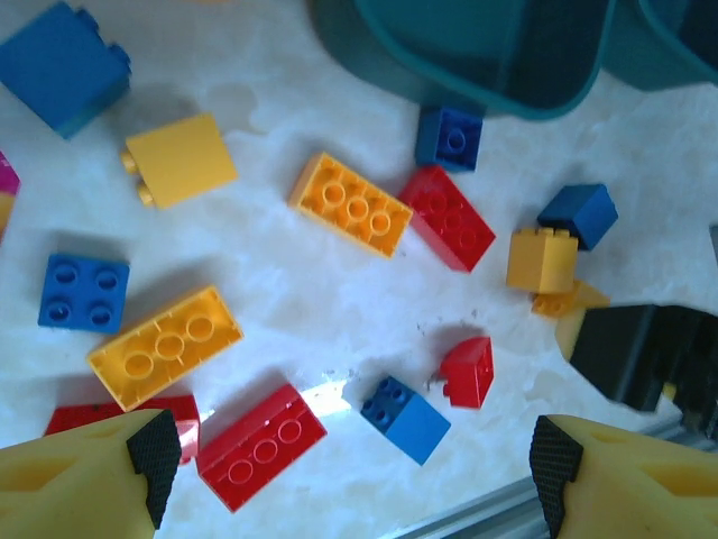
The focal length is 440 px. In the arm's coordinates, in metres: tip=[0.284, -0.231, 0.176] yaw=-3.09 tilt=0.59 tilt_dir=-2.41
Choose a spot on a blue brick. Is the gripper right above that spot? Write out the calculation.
Blue brick: at (85, 289)
Spot straight below the gripper: (223, 317)
Error right in the picture: about -0.058 m
Error up in the picture: about 0.017 m
Picture right, in the arm's axes = (cos(yaw), sin(yaw)) = (cos(-3.09), sin(-3.09)) = (-0.999, -0.052)
Picture up, in the arm's axes = (-sin(yaw), cos(yaw)) = (0.052, -0.999)
Move = error right * picture right + error up * picture up = -0.058 * (-0.999, -0.052) + 0.017 * (0.052, -0.999) = (0.059, -0.014) m
Goal = tip + move = (0.284, -0.231) + (0.059, -0.014) = (0.343, -0.245) m
Distance to move = sqrt(0.059^2 + (-0.014)^2) = 0.061 m
Lined up (within 0.02 m)? 0.061 >= 0.02, so no
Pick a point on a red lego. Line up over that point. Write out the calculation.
Red lego: at (248, 455)
Spot straight below the gripper: (223, 317)
Error right in the picture: about 0.011 m
Error up in the picture: about -0.076 m
Picture right, in the arm's axes = (cos(yaw), sin(yaw)) = (cos(-3.09), sin(-3.09)) = (-0.999, -0.052)
Picture up, in the arm's axes = (-sin(yaw), cos(yaw)) = (0.052, -0.999)
Move = error right * picture right + error up * picture up = 0.011 * (-0.999, -0.052) + (-0.076) * (0.052, -0.999) = (-0.015, 0.075) m
Goal = tip + move = (0.284, -0.231) + (-0.015, 0.075) = (0.269, -0.156) m
Distance to move = sqrt((-0.015)^2 + 0.075^2) = 0.076 m
Lined up to begin with (within 0.02 m)? 0.076 >= 0.02, so no
